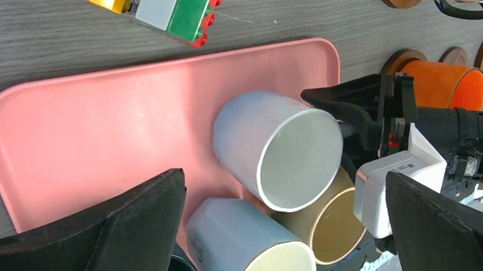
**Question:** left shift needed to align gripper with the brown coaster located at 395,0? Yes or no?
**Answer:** no

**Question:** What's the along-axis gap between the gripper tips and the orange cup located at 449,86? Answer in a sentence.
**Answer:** Ignoring sideways offset, the orange cup located at 449,86 is ahead of the fingertips along the tool axis by 20.7 centimetres.

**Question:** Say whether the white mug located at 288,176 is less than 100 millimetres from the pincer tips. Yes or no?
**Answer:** no

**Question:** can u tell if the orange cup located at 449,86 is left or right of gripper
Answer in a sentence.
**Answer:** With the gripper as reference, the orange cup located at 449,86 sits to the right.

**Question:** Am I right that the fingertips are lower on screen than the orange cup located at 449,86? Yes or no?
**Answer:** Yes.

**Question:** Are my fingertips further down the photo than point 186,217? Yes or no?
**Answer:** No.

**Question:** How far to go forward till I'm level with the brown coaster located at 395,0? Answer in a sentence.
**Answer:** Along the gripper's pointing direction, the brown coaster located at 395,0 lies ahead of the fingertips by 29.5 centimetres.

